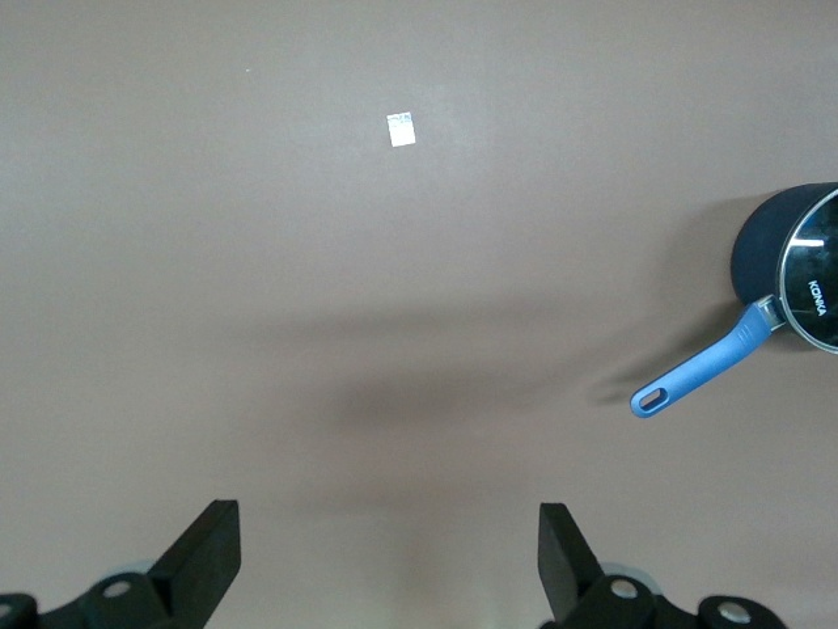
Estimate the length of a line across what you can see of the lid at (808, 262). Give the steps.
Physical size ≈ 12.2 cm
Edge pixels: (808, 211), (808, 340)
Size in pixels = 340 − 211 = 129 px
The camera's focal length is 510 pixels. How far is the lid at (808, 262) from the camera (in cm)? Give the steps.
Depth = focal length × physical size / size in pixels = 510 × 12.2 / 129 = 48.2 cm
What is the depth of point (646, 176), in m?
0.53
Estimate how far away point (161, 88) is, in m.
0.50
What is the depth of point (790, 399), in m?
0.59
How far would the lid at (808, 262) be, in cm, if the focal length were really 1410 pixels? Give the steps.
Depth = focal length × physical size / size in pixels = 1410 × 12.2 / 129 = 133.3 cm
